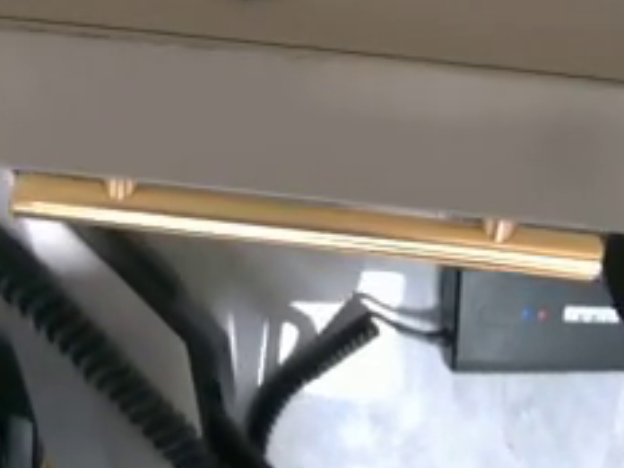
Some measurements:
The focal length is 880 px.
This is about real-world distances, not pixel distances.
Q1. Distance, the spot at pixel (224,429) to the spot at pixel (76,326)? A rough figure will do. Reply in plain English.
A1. Around 111 mm.

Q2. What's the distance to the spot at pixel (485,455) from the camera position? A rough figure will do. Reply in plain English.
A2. The spot at pixel (485,455) sits about 791 mm away.

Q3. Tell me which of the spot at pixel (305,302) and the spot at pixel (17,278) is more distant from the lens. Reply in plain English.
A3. The spot at pixel (305,302) is farther.

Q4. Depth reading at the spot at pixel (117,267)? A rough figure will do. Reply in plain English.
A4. Its depth is about 448 mm.

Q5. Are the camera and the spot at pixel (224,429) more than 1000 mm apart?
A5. nope

